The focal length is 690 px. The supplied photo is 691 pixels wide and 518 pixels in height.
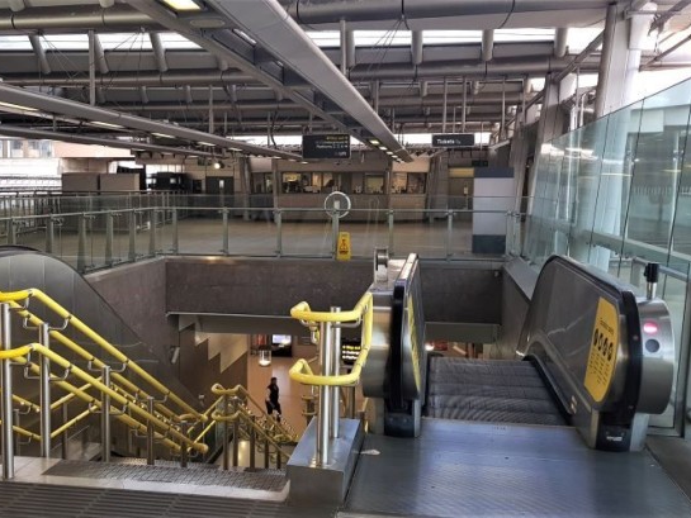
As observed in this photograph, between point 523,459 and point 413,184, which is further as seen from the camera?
point 413,184

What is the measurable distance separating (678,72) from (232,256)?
12280 mm

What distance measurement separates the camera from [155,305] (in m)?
14.0

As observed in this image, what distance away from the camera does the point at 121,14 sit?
8.69 meters

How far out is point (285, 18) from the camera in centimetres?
560

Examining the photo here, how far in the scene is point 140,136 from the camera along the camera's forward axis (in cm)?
2385

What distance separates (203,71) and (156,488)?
11.6 meters

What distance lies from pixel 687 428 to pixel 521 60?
35.9ft

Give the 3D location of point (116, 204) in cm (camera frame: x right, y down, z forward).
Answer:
(-626, -149, 1857)

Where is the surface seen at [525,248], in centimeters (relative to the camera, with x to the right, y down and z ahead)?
(362, -20, 1432)

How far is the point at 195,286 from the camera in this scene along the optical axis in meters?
14.5

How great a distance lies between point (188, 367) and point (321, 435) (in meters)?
13.5

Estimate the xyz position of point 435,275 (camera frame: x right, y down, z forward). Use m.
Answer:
(1.81, 0.34, 14.27)

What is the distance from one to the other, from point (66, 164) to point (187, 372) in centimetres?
3327

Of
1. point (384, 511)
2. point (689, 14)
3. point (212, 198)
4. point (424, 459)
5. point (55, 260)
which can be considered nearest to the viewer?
point (384, 511)

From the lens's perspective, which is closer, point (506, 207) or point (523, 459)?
point (523, 459)

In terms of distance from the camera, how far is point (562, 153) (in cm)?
1195

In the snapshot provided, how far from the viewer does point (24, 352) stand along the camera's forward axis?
135 inches

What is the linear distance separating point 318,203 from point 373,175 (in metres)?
5.87

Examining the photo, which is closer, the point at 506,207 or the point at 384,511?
the point at 384,511

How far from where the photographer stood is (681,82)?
6180 millimetres

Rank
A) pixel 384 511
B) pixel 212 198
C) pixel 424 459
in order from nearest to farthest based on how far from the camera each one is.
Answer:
pixel 384 511, pixel 424 459, pixel 212 198

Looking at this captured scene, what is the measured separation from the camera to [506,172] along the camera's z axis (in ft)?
54.2
